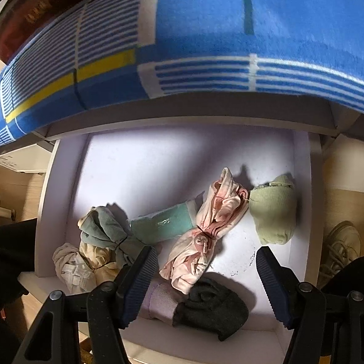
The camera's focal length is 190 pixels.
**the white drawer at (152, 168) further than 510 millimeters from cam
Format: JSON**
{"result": false}

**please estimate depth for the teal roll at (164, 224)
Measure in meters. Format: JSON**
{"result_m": 0.25}

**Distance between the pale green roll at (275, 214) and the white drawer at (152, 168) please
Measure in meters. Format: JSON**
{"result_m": 0.19}

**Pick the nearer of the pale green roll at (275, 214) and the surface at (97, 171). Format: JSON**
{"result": "pale green roll at (275, 214)"}

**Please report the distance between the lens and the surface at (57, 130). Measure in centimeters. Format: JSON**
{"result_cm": 26}

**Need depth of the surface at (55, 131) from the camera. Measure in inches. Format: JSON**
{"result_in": 10}

